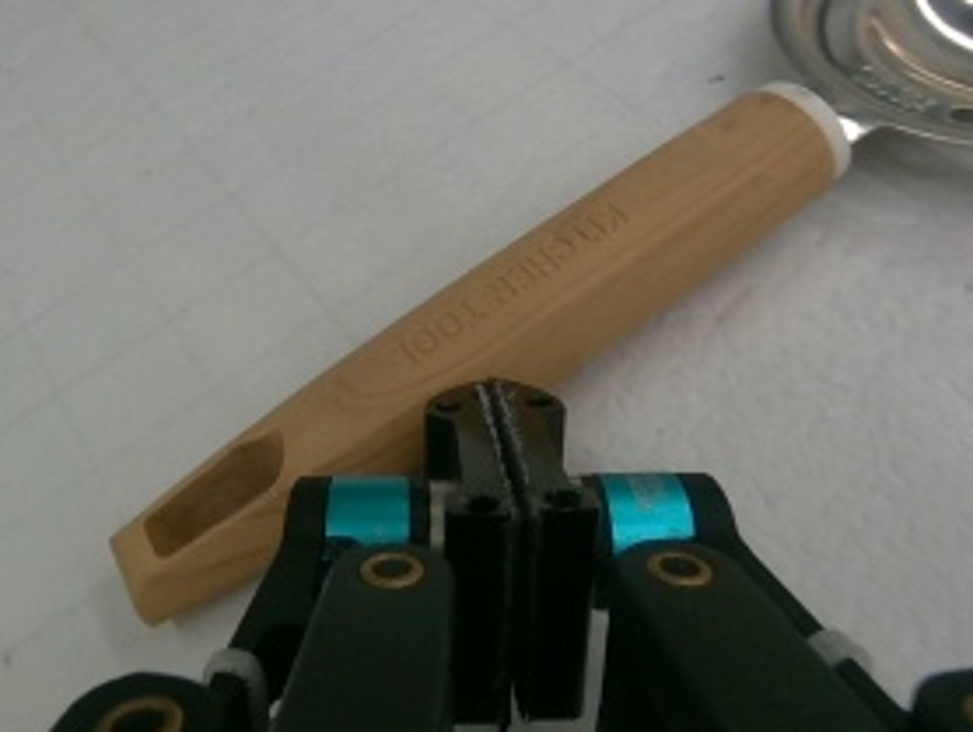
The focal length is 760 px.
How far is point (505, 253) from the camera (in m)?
0.116
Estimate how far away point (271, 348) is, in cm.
13.2
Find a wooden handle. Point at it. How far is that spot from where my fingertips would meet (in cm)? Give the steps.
Where the fingertips would meet: at (469, 463), depth ~ 11.2 cm
Wooden handle: at (516, 323), depth ~ 10.9 cm
Ahead = object depth - fingertip depth = 10.9 - 11.2 = -0.3 cm
Right of the fingertips ~ 0.7 cm
Down from the fingertips ~ -2.0 cm
Distance = sqrt(ahead**2 + right**2 + down**2) = sqrt((-0.3)**2 + 0.7**2 + (-2.0)**2) = 2.1 cm
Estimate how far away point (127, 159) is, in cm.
16.4
